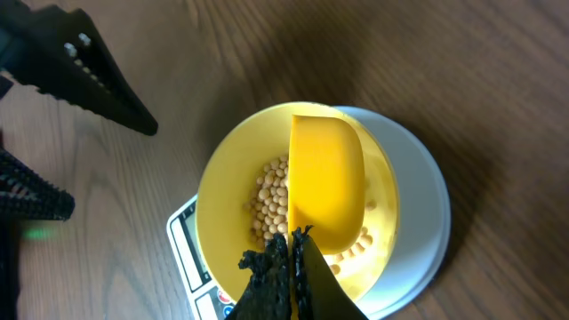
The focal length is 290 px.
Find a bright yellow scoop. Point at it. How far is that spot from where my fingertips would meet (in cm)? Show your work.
Where the fingertips would meet: at (281, 264), depth ≈ 9.5 cm
Bright yellow scoop: at (326, 192), depth ≈ 11.3 cm
Ahead = object depth − fingertip depth = 11.3 − 9.5 = 1.8 cm
Right of the fingertips ≈ 1.8 cm
Down from the fingertips ≈ -2.2 cm
Distance = √(ahead² + right² + down²) = √(1.8² + 1.8² + (-2.2)²) = 3.4 cm
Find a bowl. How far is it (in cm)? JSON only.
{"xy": [255, 143], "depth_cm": 19.1}
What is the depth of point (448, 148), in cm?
20.8
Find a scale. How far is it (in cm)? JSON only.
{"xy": [421, 243], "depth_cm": 16.6}
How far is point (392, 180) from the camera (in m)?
0.135
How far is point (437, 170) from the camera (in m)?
0.182
